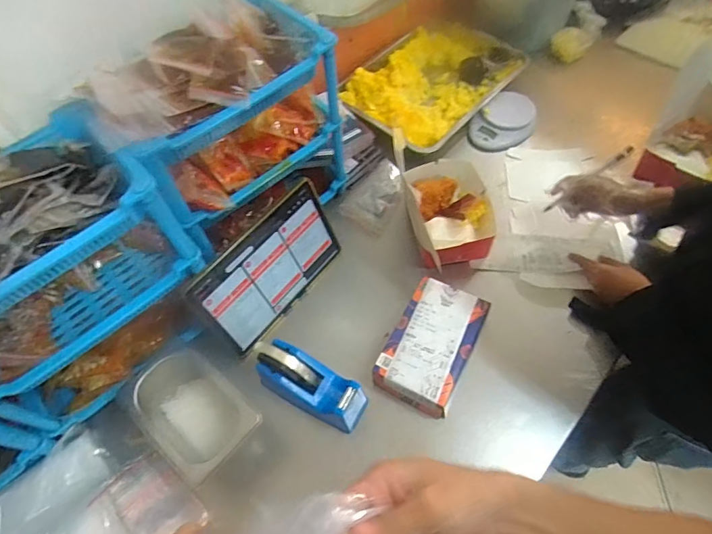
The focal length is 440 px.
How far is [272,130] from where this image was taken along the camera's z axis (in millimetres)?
684

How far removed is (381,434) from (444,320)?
0.207 m

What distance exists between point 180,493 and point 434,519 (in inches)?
17.36

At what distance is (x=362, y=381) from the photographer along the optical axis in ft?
2.315

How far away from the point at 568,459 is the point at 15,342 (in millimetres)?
1226

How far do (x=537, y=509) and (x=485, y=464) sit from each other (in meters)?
0.331

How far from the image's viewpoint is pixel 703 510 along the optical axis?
1305 mm

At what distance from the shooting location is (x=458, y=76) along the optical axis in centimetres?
101.0

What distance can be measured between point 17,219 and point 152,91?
205mm

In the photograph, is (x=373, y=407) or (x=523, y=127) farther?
(x=523, y=127)

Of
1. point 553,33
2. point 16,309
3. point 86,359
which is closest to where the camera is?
point 16,309

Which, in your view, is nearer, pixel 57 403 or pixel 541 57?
pixel 57 403

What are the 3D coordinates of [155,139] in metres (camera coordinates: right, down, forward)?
(-0.224, -0.142, 0.495)

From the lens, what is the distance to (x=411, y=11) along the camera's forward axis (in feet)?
3.419

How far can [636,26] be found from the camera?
102.1 cm

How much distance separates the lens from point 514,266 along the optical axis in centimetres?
75.3

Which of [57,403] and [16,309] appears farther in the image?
[57,403]

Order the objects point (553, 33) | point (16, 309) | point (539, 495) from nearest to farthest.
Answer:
point (539, 495) < point (16, 309) < point (553, 33)

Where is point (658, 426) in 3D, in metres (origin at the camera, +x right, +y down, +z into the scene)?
(0.461, 0.243, 0.674)

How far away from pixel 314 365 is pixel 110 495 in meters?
0.309

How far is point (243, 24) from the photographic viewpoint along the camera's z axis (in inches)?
23.88

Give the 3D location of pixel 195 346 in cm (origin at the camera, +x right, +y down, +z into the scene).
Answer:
(-23.3, 11.5, 64.3)

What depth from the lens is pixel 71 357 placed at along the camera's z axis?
555 mm
